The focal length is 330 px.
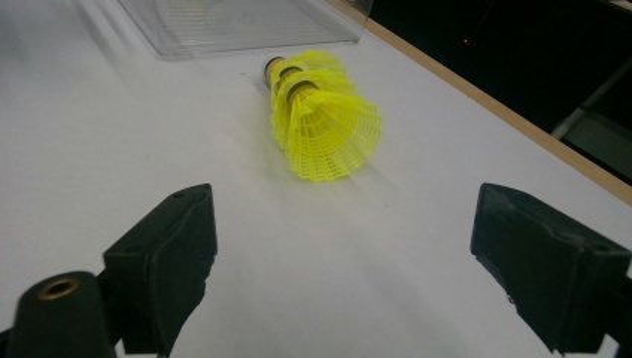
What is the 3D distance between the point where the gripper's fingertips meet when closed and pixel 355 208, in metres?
0.107

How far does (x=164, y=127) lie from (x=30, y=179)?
8.0 cm

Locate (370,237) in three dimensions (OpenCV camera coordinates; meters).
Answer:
(0.034, 0.037, 0.202)

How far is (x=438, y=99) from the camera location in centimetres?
36.4

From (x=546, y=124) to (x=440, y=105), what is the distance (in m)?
1.371

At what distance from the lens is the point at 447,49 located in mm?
1699

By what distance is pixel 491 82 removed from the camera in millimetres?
1456

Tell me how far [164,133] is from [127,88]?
0.058 m

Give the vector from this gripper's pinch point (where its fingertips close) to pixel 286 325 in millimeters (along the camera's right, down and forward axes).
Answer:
(-22, 63, 41)

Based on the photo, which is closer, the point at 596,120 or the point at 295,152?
the point at 295,152

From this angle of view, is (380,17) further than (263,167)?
Yes

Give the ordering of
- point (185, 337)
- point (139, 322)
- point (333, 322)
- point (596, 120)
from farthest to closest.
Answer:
1. point (596, 120)
2. point (333, 322)
3. point (185, 337)
4. point (139, 322)

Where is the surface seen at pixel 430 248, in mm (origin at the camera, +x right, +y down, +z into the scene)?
(74, 45, 209)

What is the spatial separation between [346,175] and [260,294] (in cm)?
10.9

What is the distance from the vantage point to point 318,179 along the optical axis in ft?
0.739

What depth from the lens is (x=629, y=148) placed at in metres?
1.268

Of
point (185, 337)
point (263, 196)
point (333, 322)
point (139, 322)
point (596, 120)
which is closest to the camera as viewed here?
point (139, 322)

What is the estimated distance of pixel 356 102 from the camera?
208 mm

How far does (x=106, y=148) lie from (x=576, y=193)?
388 mm

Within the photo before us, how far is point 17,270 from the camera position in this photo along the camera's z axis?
0.141 metres

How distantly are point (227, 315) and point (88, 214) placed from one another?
0.091 m

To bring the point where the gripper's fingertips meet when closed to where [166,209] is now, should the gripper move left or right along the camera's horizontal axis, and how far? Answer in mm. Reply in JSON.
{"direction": "left", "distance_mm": 44}

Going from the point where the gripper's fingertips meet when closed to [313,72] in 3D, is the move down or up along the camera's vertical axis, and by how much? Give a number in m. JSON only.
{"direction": "up", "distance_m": 0.082}

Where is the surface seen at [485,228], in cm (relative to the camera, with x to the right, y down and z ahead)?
(4.6, 1.4, 8.8)

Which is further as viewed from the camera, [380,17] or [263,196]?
[380,17]

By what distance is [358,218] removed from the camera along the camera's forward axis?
211 mm

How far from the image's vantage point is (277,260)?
6.93 inches
